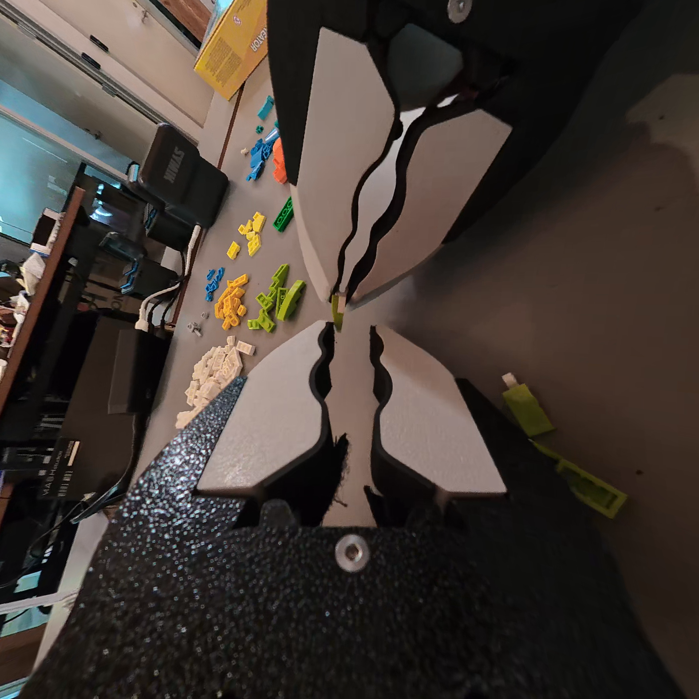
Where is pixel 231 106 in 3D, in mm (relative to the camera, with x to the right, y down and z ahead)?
(-197, -405, 489)

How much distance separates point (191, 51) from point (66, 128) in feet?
5.983

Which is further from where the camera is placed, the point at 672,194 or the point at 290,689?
the point at 672,194

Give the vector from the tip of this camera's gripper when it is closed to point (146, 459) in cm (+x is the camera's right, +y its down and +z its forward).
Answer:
(-22.9, 13.4, 18.6)

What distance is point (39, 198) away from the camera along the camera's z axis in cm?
275.6

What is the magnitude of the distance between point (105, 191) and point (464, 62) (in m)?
4.941

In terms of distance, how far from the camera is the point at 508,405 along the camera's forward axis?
0.104m

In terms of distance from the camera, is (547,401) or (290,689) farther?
(547,401)

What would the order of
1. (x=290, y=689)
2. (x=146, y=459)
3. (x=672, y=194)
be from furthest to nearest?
1. (x=146, y=459)
2. (x=672, y=194)
3. (x=290, y=689)

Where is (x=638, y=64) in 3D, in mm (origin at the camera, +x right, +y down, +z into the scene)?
(109, -107, 110)

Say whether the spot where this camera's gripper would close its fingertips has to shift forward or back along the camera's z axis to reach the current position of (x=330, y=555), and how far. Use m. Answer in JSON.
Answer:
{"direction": "back", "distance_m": 0.094}

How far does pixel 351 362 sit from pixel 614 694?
138 mm

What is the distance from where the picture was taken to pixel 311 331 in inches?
4.60

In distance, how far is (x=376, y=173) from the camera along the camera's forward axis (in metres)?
0.197

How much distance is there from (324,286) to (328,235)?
0.024m

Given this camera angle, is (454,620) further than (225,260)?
No

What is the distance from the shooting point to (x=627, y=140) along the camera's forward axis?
0.106 metres

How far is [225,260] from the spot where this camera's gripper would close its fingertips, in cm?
25.2

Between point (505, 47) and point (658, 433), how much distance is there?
113 millimetres

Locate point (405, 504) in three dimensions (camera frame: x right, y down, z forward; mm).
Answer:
(14, 38, 72)

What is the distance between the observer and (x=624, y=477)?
0.085 metres

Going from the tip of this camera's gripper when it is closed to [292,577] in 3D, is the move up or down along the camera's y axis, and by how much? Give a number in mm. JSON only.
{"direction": "down", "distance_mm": 46}

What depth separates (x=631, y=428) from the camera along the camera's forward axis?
8.7cm

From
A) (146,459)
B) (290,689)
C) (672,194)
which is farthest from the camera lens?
(146,459)

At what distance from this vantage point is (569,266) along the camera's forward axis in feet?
0.354

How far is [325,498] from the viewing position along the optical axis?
152mm

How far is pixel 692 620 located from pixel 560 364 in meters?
0.069
